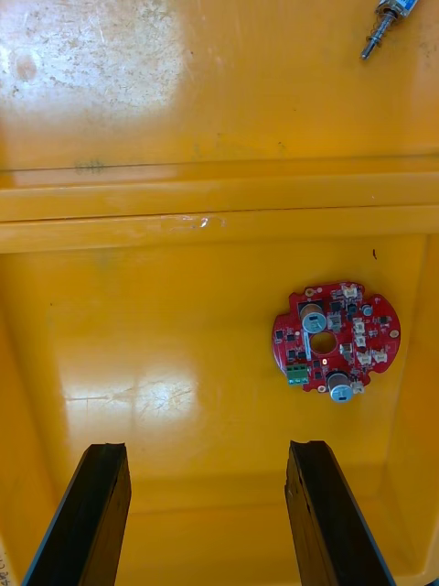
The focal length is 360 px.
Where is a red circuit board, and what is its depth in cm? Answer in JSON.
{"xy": [372, 332], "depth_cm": 25.6}
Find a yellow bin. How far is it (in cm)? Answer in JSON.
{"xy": [155, 206], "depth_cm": 16.9}
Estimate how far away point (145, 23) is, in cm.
19.7
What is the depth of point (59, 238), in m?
0.174
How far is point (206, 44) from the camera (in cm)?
20.2
